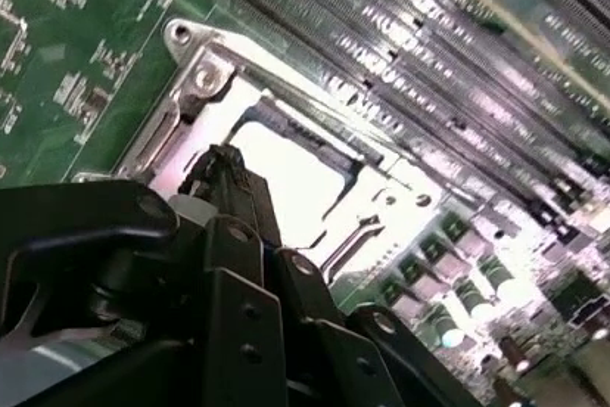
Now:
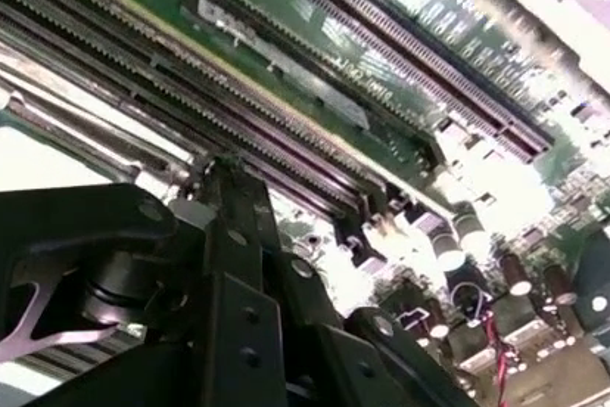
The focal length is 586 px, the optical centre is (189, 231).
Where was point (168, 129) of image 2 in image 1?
[390, 124]
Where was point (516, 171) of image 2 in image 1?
out of view
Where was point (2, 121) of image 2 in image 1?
[248, 118]
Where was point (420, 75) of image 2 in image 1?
out of view
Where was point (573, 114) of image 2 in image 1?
out of view
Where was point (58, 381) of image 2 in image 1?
out of view
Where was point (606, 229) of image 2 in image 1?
out of view
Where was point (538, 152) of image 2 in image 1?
out of view
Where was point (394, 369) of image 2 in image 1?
on the gripper
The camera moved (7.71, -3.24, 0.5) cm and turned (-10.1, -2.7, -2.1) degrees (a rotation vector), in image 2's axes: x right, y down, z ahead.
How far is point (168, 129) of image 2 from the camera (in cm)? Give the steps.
Same point in image 1: (390, 124)
Lens distortion: small
Corrected for the turn = (390, 124) rotated by (10.1, 2.7, 2.1) degrees = (438, 18)
Parallax in x = 438 − 168 = 270 px
Pixels from centre = 438 − 189 = 249 px
Depth = (focal length × move right − pixels from centre × move ahead) ÷ parallax = (586 × 7.71 − 249 × 0.5) ÷ 270 = (4518.06 − 124.5) ÷ 270 = 4393.56 ÷ 270 = 16.3 cm
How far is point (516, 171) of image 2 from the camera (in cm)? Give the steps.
Same point in image 1: out of view, so can't triangulate
Depth by eye ≈ 16.4 cm
